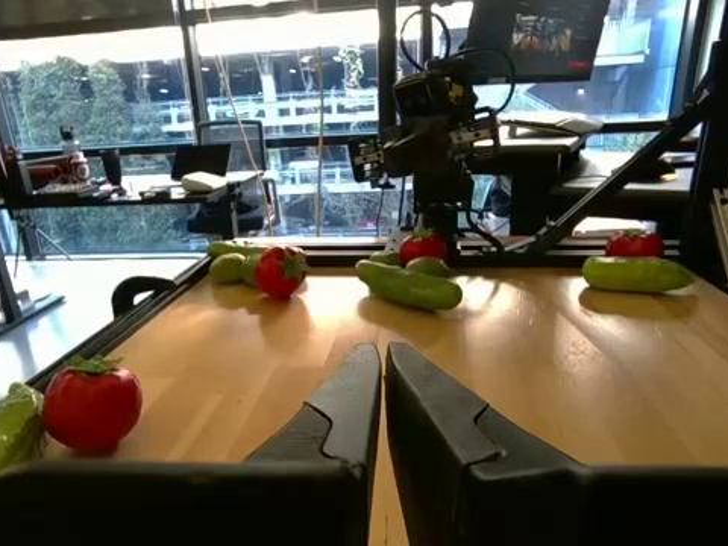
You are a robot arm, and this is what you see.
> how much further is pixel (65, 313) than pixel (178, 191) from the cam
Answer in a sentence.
Relative to the camera, pixel (65, 313) is deeper than pixel (178, 191) by 85 centimetres.
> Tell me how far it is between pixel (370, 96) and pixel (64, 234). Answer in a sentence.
The vector from pixel (370, 96) to pixel (64, 234) has a length of 268 centimetres.
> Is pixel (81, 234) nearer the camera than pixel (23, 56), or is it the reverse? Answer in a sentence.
When pixel (81, 234) and pixel (23, 56) are compared by distance to the camera, the closer is pixel (23, 56).
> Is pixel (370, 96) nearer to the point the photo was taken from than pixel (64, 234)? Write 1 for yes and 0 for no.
1
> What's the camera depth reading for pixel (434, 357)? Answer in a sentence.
Relative to the camera, pixel (434, 357) sits at a depth of 49 centimetres.
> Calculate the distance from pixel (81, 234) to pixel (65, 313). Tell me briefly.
Straight-line distance, pixel (81, 234) to pixel (65, 313): 111 centimetres.
